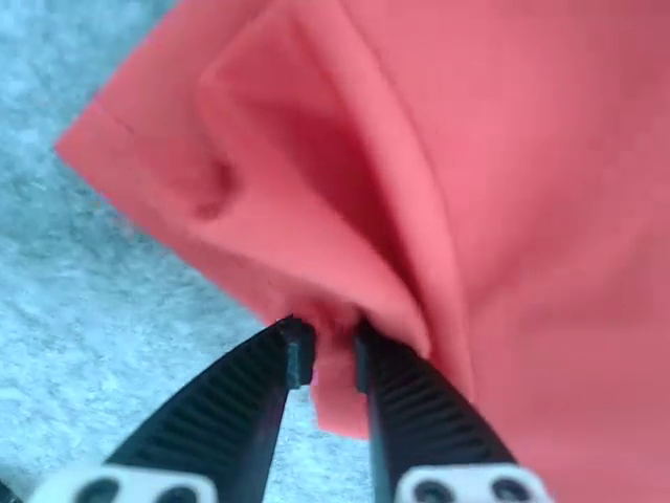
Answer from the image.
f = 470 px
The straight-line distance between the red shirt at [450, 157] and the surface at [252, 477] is 71 millimeters.
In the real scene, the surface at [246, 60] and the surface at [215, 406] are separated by 65 millimeters, point to point.
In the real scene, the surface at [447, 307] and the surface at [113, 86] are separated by 85 millimeters, point to point.
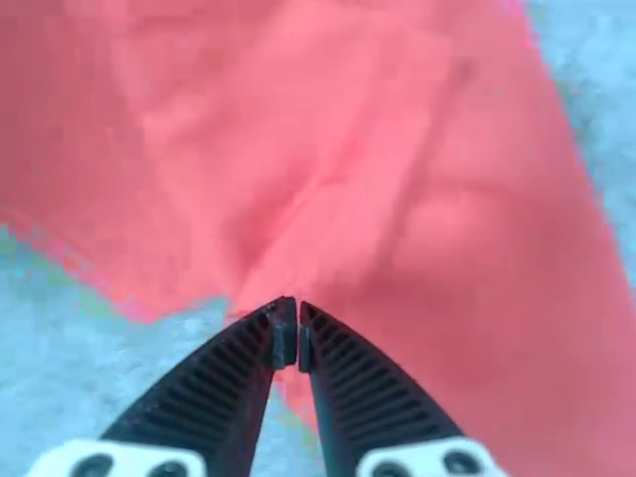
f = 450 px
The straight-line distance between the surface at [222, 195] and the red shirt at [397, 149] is 66 millimeters.
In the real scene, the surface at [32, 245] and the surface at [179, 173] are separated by 64 millimeters, point to point.
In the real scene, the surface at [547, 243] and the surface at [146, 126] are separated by 153 millimeters, point to point.
